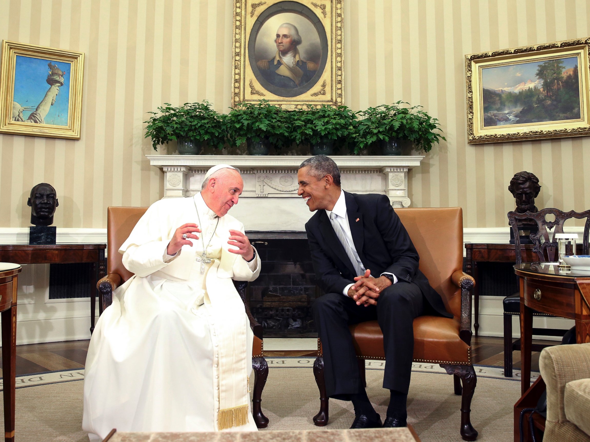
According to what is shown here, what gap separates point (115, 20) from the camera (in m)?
4.79

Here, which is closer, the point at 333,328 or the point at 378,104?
the point at 333,328

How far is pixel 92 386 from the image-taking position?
6.72 ft

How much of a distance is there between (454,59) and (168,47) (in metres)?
3.05

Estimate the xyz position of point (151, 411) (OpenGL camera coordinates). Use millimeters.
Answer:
(-638, -844, -2010)

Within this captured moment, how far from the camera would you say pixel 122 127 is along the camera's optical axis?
4743mm

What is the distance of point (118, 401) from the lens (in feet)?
6.61

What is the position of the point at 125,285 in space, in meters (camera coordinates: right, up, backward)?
(-0.95, -0.36, -2.55)

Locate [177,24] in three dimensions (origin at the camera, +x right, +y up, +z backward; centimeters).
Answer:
(-127, 212, -488)

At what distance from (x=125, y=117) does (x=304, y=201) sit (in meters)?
2.09

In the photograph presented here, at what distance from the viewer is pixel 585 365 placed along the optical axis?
4.94 ft

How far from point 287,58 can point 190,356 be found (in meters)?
3.70

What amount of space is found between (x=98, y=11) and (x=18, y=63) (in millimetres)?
969

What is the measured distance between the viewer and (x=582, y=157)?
14.7ft

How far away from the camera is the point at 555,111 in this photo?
4.55 metres

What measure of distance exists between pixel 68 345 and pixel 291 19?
3.99 meters

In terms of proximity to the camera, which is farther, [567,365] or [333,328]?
[333,328]

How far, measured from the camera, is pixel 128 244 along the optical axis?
2409 mm

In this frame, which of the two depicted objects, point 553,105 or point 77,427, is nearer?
point 77,427

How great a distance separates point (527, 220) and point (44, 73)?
4899mm

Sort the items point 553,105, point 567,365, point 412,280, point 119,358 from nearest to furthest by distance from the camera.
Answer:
point 567,365
point 119,358
point 412,280
point 553,105

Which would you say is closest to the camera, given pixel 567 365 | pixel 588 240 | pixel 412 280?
pixel 567 365

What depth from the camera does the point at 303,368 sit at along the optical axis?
347 cm
